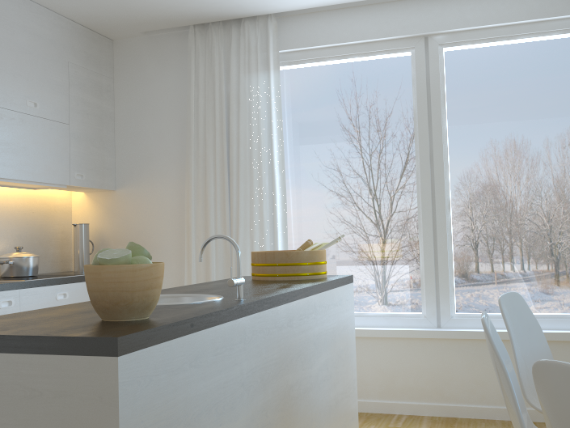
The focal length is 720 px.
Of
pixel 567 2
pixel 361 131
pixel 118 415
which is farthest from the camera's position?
pixel 361 131

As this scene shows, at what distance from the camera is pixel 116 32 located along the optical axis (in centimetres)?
520

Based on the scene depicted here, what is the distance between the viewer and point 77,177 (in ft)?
16.0

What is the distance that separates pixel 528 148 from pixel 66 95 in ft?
9.98

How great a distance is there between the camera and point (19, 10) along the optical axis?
4.30 meters

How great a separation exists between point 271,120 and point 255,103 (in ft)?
0.57

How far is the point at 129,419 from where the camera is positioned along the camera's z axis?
1.50m

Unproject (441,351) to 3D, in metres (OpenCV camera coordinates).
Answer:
(0.99, 0.87, 4.62)

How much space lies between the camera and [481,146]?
184 inches

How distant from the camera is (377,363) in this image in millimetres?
4742

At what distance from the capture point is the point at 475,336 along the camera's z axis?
4523 mm

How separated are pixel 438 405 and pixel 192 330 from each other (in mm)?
3174

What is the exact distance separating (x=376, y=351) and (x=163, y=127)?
2200 mm

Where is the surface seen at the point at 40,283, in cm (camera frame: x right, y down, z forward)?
(-142, 40, 410)

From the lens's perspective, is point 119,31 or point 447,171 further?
point 119,31

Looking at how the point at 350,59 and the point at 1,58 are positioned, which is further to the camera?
the point at 350,59

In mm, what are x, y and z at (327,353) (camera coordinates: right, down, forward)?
(182, 607, 3158)

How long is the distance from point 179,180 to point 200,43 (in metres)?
1.01

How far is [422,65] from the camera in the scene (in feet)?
15.6

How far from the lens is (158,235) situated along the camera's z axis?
5228 mm

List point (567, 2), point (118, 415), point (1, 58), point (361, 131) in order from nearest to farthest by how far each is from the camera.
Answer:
1. point (118, 415)
2. point (1, 58)
3. point (567, 2)
4. point (361, 131)

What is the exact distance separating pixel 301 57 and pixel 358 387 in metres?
2.29

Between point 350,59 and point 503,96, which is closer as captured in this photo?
point 503,96
